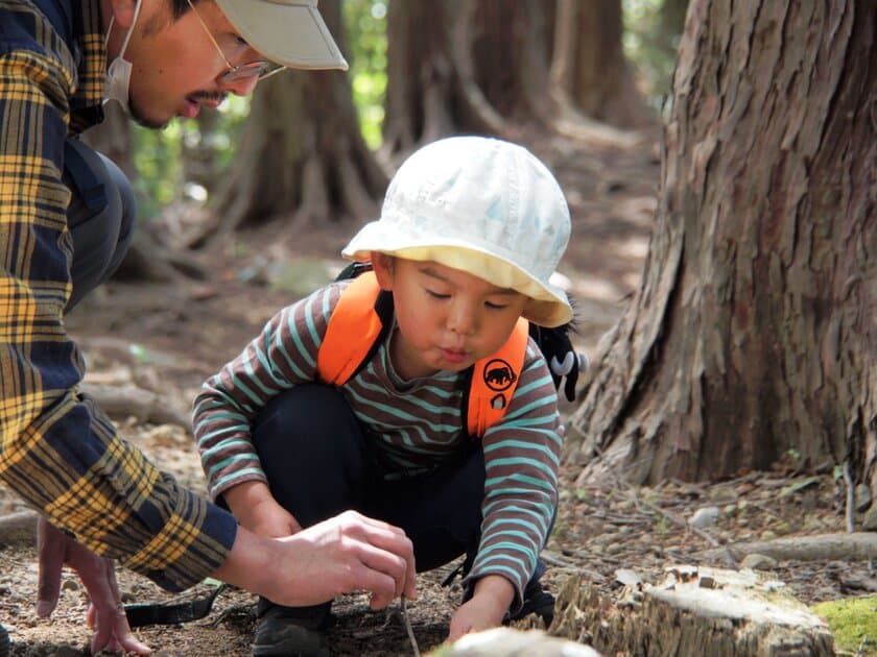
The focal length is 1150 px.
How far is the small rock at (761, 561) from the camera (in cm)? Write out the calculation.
Endpoints: (741, 560), (777, 564)
Real span ≈ 9.7 cm
Apparent span = √((777 − 741)² + (564 − 560)²) = 36 px
Depth = focal length × real span / apparent span = 1150 × 9.7 / 36 = 309.9 cm
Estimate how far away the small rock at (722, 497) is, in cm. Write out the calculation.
Endpoints: (710, 497), (738, 494)
Real span ≈ 9.0 cm
Apparent span = √((738 − 710)² + (497 − 494)²) = 28 px
Depth = focal length × real span / apparent span = 1150 × 9.0 / 28 = 369.6 cm
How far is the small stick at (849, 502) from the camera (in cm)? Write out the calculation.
Endpoints: (847, 463), (851, 533)
Real span ≈ 20.1 cm
Apparent span = √((851 − 847)² + (533 − 463)²) = 70 px
Depth = focal length × real span / apparent span = 1150 × 20.1 / 70 = 330.2 cm
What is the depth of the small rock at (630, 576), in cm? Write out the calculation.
Endpoints: (614, 575), (642, 579)
Real span ≈ 7.0 cm
Apparent span = √((642 − 614)² + (579 − 575)²) = 28 px
Depth = focal length × real span / apparent span = 1150 × 7.0 / 28 = 287.5 cm
